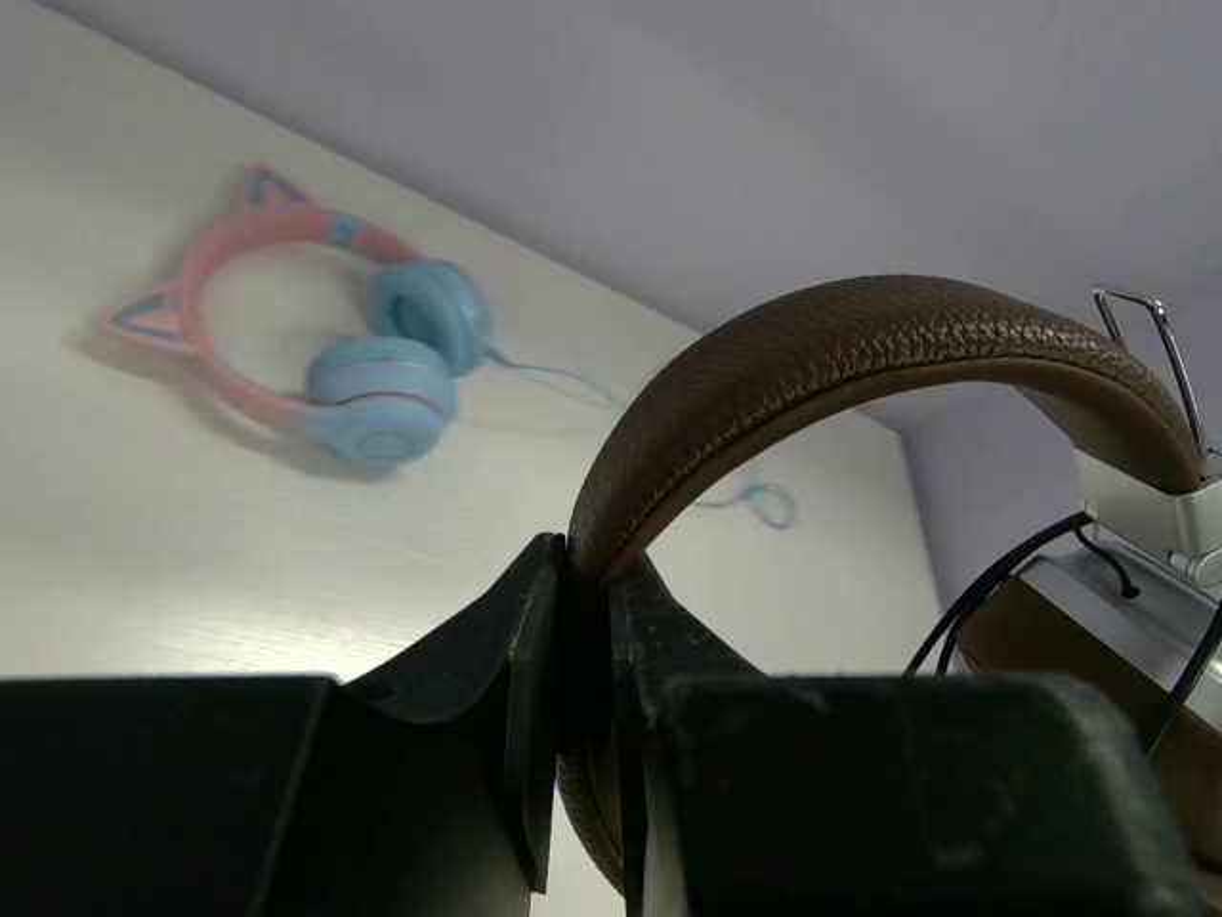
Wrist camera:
Seen from the wrist camera, is moving the brown headband toward the headphones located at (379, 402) a move to the right or to the left?
(a) right
(b) left
-> b
quick depth q: does the brown headband need to go farther from the cam or closer to the cam to get to the headphones?
(a) farther
(b) closer
-> a
Compared with 90 mm, is the headphones wider?
(a) Yes
(b) No
-> a
